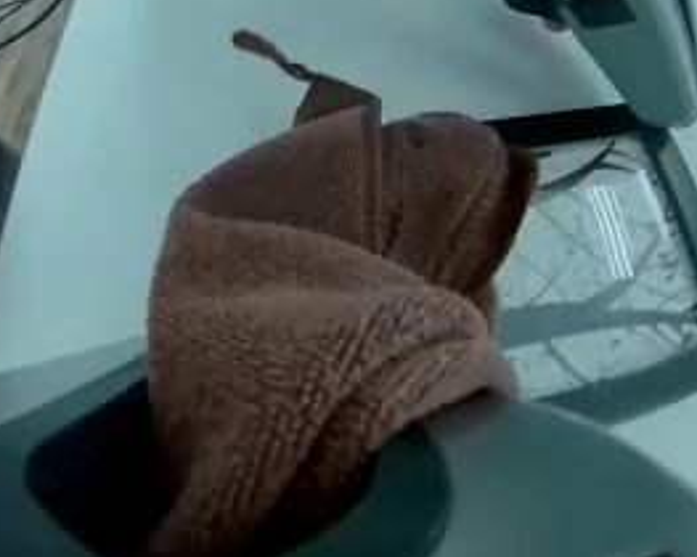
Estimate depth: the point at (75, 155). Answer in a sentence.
The point at (75, 155) appears at a camera distance of 14.7 centimeters.

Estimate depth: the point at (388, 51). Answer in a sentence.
The point at (388, 51) appears at a camera distance of 17.3 centimeters.

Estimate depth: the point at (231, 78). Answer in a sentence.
The point at (231, 78) appears at a camera distance of 16.2 centimeters.

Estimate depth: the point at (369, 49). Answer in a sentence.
The point at (369, 49) appears at a camera distance of 17.2 centimeters.

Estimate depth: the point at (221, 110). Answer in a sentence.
The point at (221, 110) appears at a camera distance of 15.9 centimeters.

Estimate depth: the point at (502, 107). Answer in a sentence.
The point at (502, 107) appears at a camera distance of 16.7 centimeters.

